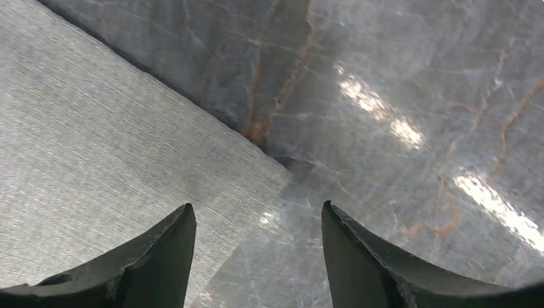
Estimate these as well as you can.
Give the depth of the point at column 393, row 53 relative to the camera. Tell me briefly. -> 13.8 centimeters, roughly.
Depth-wise, the point at column 493, row 146 or the point at column 307, row 5: which comes first? Answer in a sentence. -> The point at column 307, row 5 is closer.
So how far away from us is the point at column 176, row 224 in this picture? Tell me briefly. -> Estimated at 11.5 centimeters.
Please determine how far apart the point at column 491, row 207 and the point at column 493, row 146 are. Tell me briefly. -> Around 3.1 centimeters.
